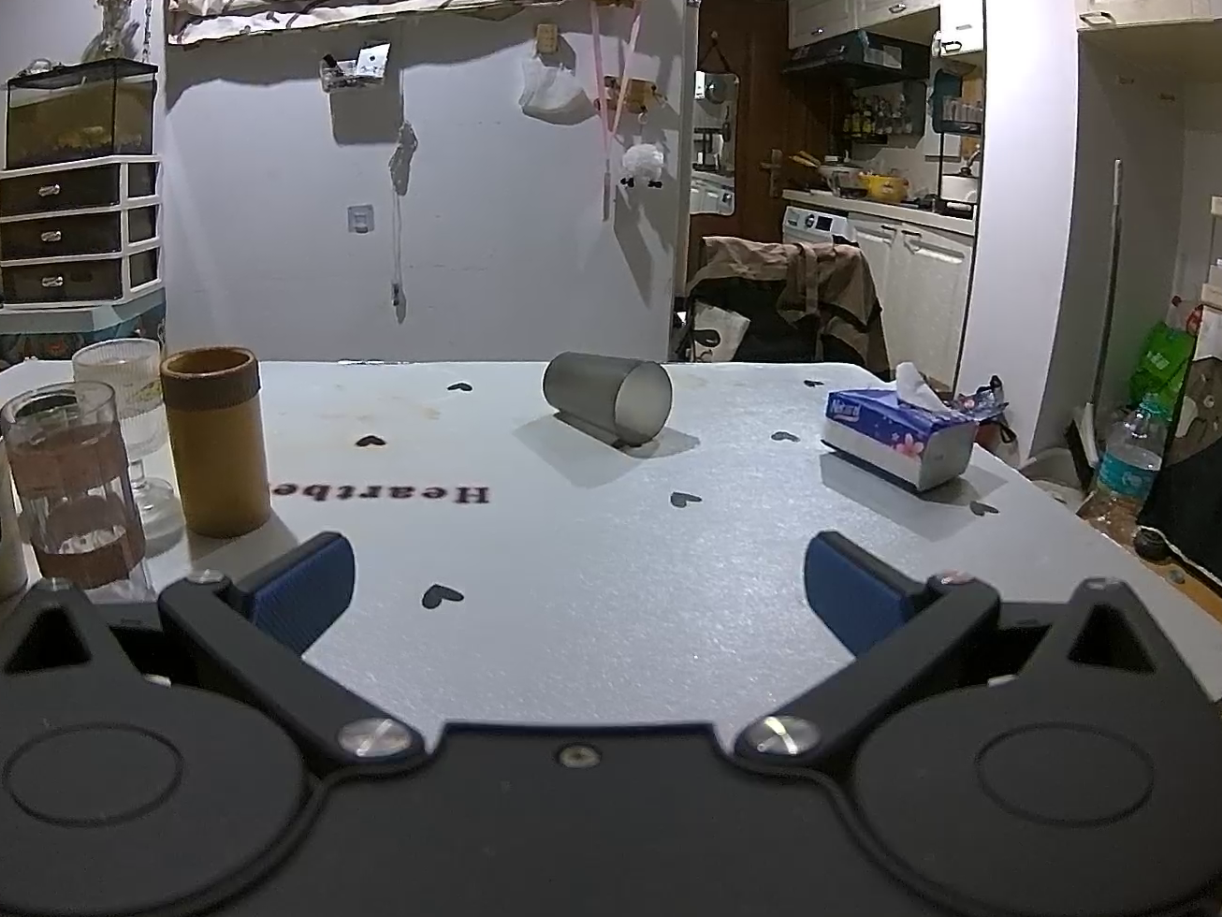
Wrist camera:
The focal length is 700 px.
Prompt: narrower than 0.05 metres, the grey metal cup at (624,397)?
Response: no

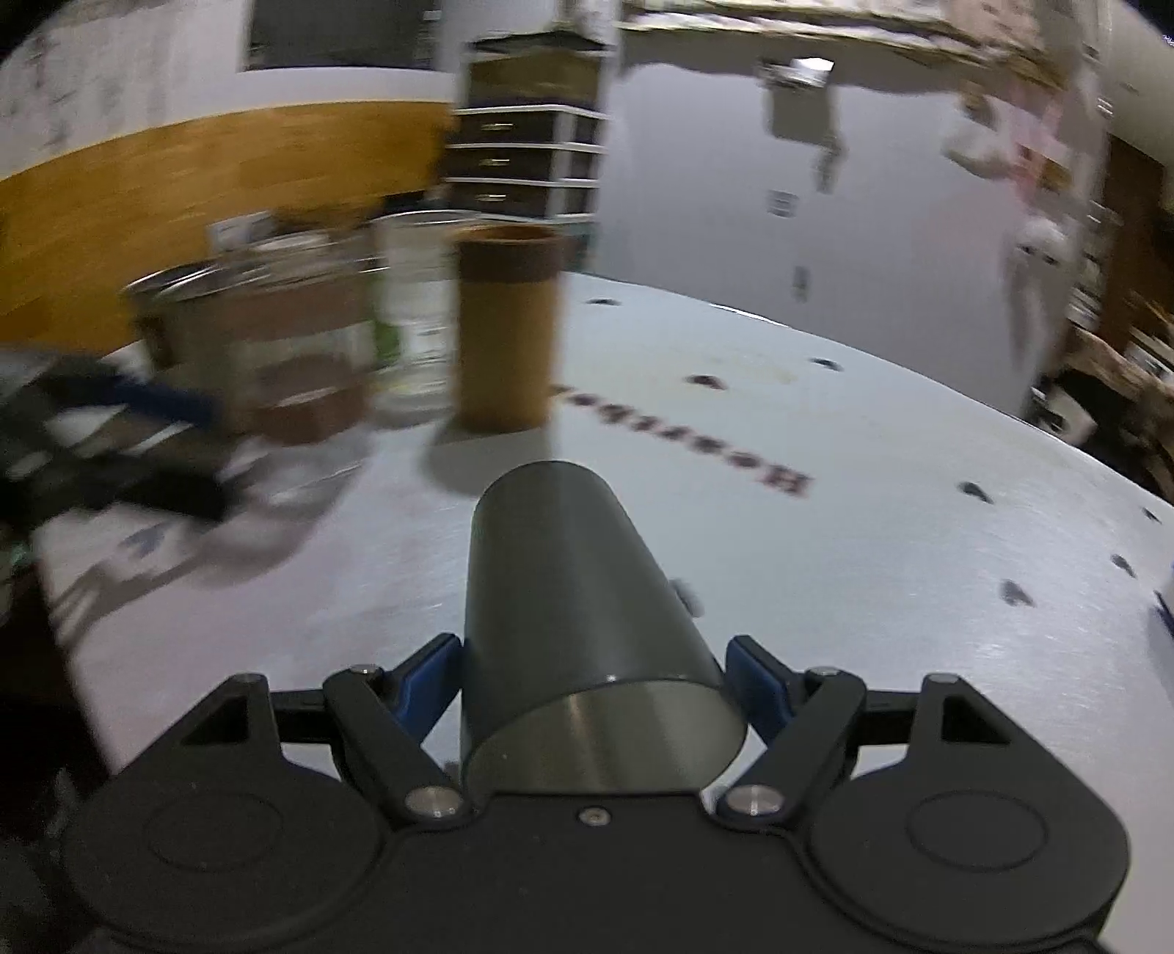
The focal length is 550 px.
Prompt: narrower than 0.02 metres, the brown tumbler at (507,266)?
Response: no

